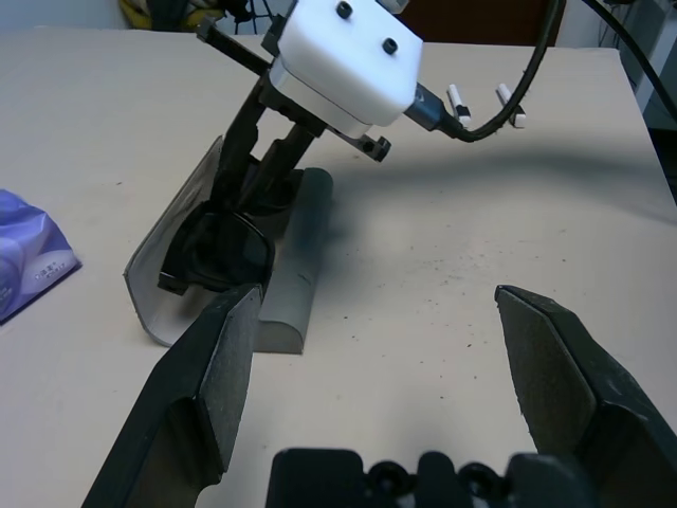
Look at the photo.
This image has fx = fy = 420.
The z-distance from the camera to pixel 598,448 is 7.5 cm.
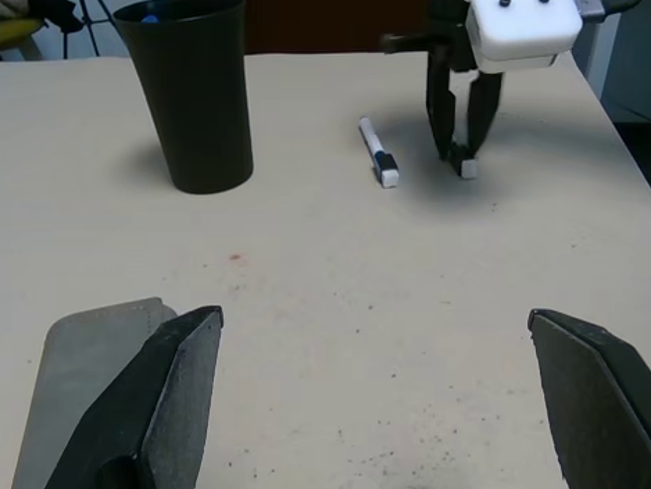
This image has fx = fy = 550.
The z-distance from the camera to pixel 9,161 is 45.3 cm.
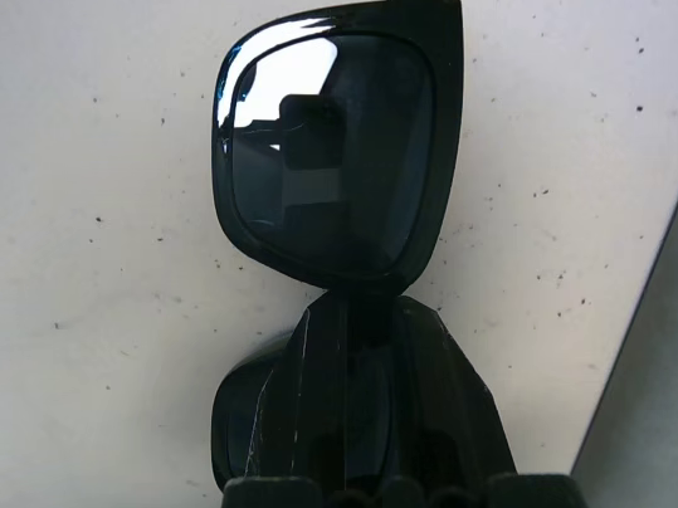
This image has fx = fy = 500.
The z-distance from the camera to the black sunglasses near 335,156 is 10.6 cm.
